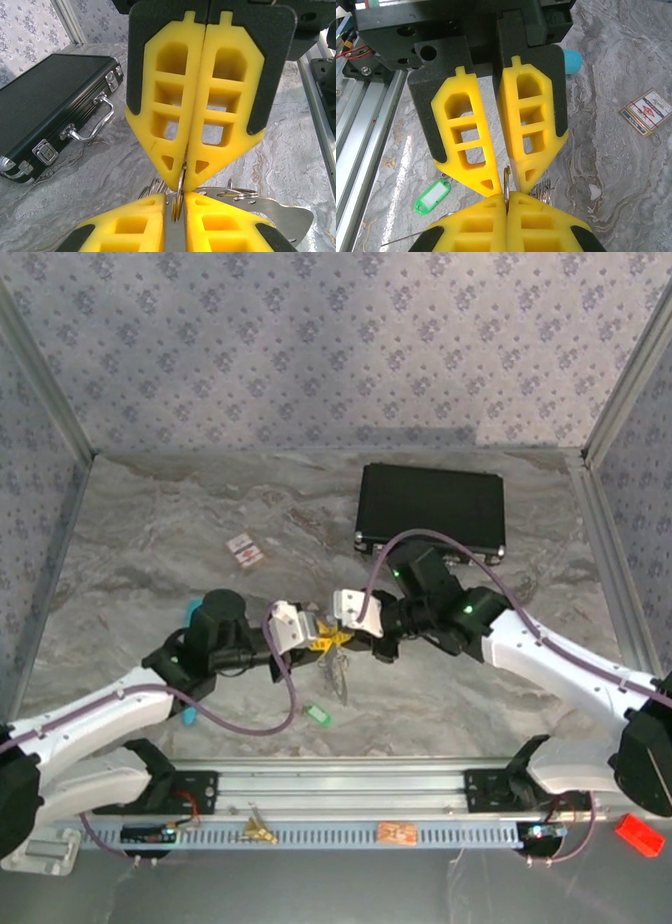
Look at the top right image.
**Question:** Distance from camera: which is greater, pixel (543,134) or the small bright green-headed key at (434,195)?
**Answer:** small bright green-headed key at (434,195)

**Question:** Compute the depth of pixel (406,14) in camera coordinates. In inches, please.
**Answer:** 3.0

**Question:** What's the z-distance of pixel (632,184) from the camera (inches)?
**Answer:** 11.8

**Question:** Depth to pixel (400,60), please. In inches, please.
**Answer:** 3.8

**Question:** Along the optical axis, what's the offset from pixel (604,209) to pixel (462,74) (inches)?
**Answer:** -7.7

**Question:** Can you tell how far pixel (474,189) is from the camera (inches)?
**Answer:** 3.6

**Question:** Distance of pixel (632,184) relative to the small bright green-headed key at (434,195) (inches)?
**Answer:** 11.0

